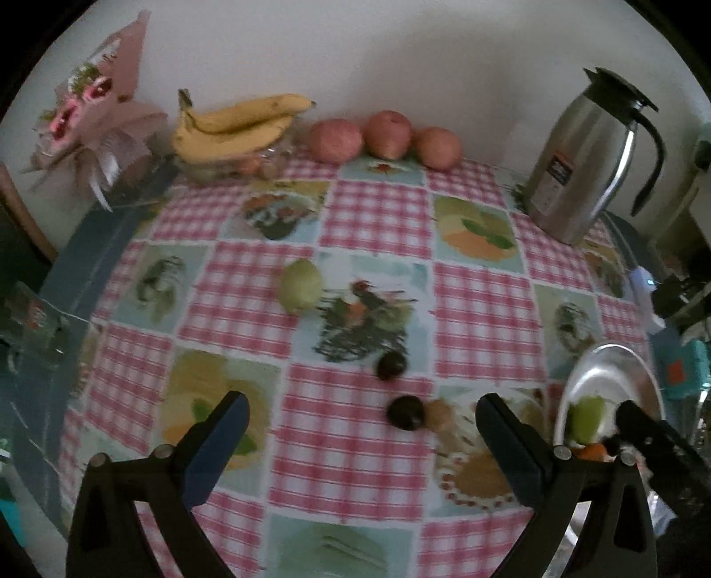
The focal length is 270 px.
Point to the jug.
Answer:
(582,164)

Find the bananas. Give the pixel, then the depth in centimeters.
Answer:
(231, 128), 29.9 centimeters

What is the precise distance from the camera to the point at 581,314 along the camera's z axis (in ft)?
0.850

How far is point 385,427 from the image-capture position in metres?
0.204

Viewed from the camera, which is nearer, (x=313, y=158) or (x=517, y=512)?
(x=517, y=512)

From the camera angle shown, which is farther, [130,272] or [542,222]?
[542,222]

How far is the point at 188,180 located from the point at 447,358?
0.458 meters

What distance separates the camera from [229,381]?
21.4cm

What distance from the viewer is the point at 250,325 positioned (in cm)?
23.9

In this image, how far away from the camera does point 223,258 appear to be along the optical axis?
0.896 ft

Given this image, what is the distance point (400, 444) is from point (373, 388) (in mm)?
52

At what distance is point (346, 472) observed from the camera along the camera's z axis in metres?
0.185

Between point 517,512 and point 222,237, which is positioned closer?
point 517,512

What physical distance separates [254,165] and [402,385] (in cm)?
34.1

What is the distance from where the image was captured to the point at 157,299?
24.6cm

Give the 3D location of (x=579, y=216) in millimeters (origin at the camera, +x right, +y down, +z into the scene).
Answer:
(307, -135, 274)

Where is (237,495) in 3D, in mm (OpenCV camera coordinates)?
(-99, 147, 168)

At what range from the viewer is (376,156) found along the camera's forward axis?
373 millimetres

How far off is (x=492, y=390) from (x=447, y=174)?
317 millimetres
